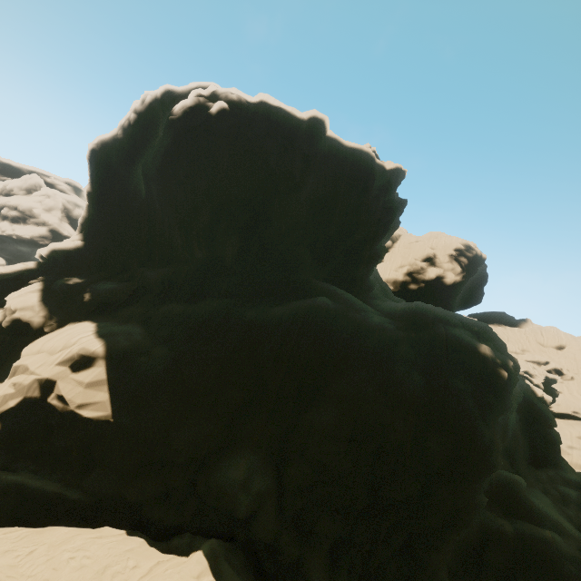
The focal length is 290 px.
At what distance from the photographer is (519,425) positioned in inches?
1244

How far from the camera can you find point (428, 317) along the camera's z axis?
26938 mm

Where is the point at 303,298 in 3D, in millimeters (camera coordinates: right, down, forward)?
(1351, 792, 29812)

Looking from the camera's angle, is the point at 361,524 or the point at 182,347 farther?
the point at 182,347

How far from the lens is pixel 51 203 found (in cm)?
7725

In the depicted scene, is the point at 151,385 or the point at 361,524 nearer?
the point at 361,524

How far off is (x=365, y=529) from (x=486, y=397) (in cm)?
1210

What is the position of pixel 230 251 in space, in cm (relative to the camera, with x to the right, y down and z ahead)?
(-640, -409, 3081)

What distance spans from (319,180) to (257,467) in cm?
2846

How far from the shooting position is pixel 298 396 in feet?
80.1

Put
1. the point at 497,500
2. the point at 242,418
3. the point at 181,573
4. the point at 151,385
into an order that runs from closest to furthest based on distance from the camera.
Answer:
the point at 181,573
the point at 151,385
the point at 242,418
the point at 497,500

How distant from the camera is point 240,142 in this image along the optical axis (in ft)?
87.2

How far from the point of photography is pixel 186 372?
23.0 m

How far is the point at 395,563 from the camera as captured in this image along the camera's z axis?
735 inches

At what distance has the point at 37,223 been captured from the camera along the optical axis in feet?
238

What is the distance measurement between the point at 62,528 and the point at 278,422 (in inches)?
530

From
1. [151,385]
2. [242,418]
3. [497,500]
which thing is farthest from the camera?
[497,500]

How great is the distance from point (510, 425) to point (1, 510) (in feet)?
126

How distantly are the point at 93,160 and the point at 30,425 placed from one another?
24.4m

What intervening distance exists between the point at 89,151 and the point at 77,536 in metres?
31.5

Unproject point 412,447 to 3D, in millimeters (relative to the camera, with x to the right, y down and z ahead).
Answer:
(7927, 10166, 18859)

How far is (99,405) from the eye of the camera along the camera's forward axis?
62.6 ft

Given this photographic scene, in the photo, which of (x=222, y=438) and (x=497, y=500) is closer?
(x=222, y=438)
